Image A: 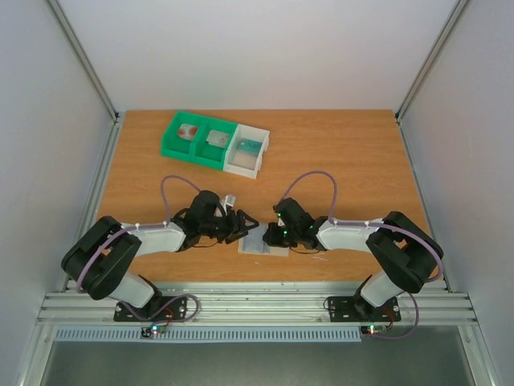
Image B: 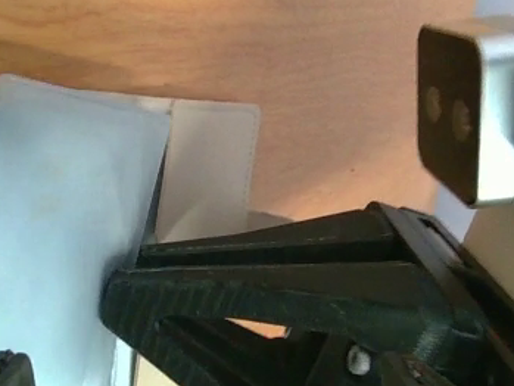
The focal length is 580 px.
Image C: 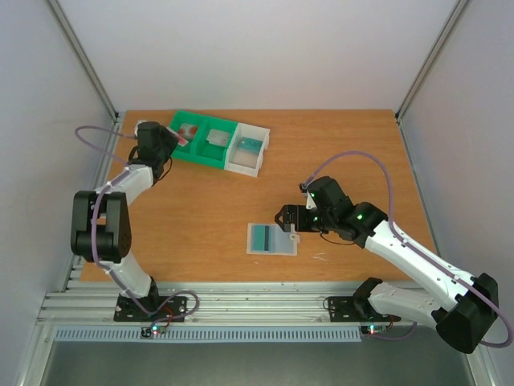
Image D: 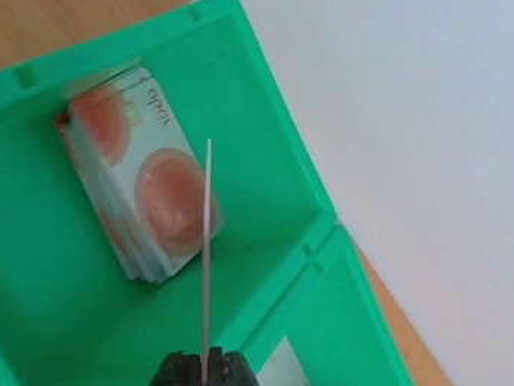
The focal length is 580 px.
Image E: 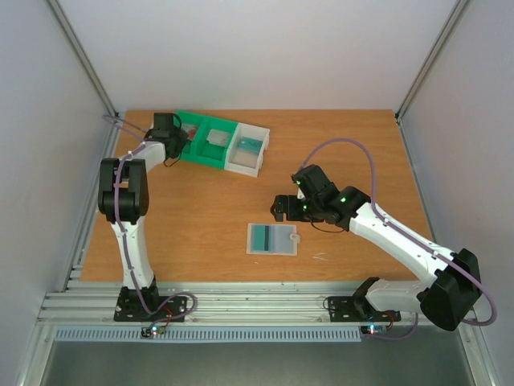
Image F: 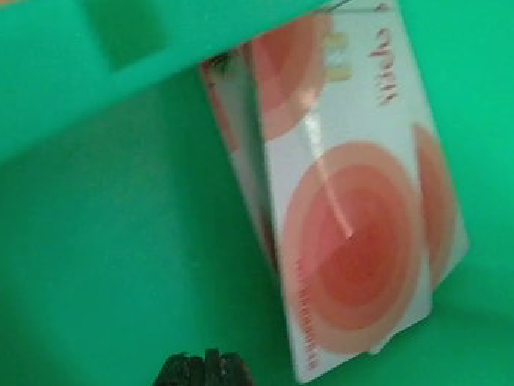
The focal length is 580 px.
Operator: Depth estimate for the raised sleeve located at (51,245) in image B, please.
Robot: 12.5 centimetres.
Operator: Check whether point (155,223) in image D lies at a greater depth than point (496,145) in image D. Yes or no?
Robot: No.
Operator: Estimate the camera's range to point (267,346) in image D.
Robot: 22.2 centimetres.
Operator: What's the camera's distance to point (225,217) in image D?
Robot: 30.2 centimetres.
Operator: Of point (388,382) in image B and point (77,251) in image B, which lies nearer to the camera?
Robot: Point (388,382) in image B.
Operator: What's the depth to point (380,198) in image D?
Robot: 41.8 centimetres.
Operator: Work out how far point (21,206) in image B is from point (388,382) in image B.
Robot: 7.8 centimetres.
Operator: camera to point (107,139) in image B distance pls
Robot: 13.6 centimetres.
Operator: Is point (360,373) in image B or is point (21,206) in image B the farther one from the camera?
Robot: Point (360,373) in image B.
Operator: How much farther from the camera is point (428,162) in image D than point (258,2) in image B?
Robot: 17.8 centimetres.
